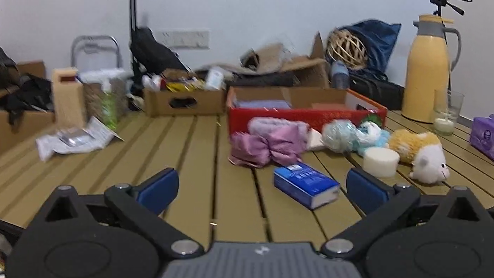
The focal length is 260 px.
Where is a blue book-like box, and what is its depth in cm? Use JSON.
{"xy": [305, 185], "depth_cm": 30.8}
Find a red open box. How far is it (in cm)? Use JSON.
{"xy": [300, 113], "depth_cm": 49.0}
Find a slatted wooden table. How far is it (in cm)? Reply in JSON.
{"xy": [193, 148], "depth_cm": 47.7}
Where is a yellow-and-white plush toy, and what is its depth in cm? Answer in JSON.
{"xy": [422, 152], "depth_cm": 35.9}
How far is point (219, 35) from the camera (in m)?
1.223
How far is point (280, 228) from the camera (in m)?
0.266
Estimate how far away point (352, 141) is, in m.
0.444
